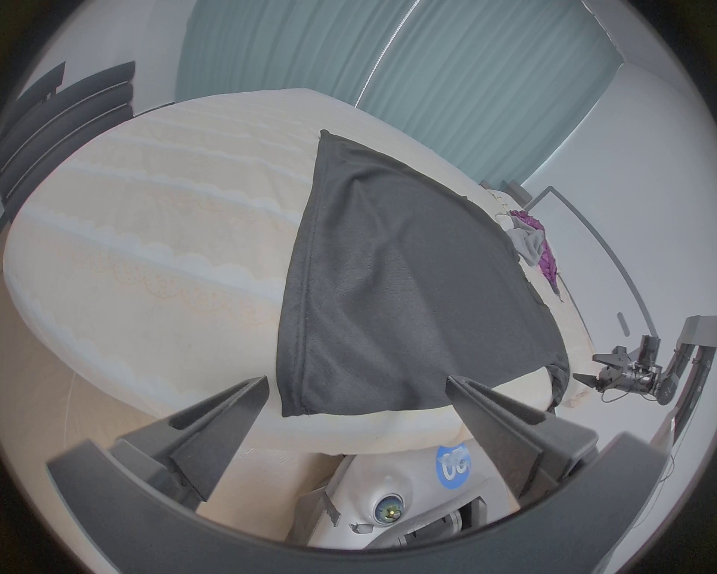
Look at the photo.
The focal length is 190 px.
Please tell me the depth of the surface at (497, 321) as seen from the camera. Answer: From where the picture was taken, the surface at (497, 321) is about 225 mm away.
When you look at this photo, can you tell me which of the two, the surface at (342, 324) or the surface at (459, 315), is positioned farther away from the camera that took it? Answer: Of the surface at (342, 324) and the surface at (459, 315), the more distant from the viewpoint is the surface at (459, 315).
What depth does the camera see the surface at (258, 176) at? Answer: Along the camera's viewing axis, the surface at (258, 176) is 172 mm out.
